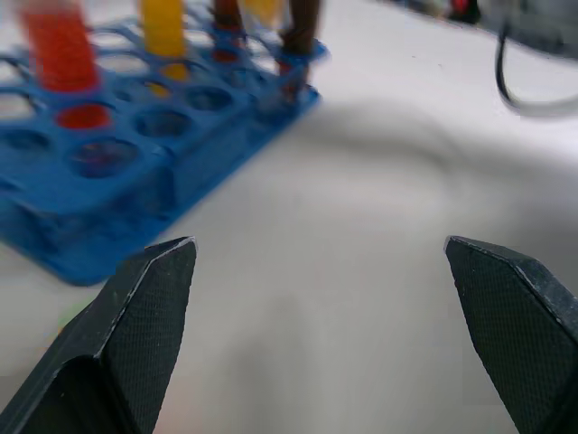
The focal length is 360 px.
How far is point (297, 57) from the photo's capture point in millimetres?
263

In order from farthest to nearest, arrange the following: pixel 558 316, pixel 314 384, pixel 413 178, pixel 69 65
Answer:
1. pixel 413 178
2. pixel 69 65
3. pixel 314 384
4. pixel 558 316

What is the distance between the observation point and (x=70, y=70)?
0.18 metres

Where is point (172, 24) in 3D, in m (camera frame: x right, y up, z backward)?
(-0.074, 0.123, -0.224)

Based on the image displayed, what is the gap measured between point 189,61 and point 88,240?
0.14 m

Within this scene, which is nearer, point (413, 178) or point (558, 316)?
point (558, 316)

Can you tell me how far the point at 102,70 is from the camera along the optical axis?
20.6 cm

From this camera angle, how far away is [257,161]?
239 millimetres

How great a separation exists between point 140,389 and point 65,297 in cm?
10.9

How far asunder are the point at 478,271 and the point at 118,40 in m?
0.27

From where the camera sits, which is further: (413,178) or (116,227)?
(413,178)

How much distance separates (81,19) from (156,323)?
0.18 metres

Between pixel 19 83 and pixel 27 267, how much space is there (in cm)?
10.0

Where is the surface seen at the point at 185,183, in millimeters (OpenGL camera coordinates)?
(-56, 19, -193)

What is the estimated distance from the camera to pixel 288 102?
0.912ft

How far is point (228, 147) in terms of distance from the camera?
8.69 inches

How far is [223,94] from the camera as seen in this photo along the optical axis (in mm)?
214

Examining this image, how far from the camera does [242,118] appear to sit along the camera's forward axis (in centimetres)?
22.2

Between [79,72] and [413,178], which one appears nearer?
[79,72]

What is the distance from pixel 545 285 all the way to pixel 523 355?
14 millimetres

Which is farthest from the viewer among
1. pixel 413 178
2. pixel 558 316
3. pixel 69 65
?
pixel 413 178

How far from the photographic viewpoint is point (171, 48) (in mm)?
233

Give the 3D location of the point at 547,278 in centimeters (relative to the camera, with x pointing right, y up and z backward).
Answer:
(5.1, -1.2, -6.9)
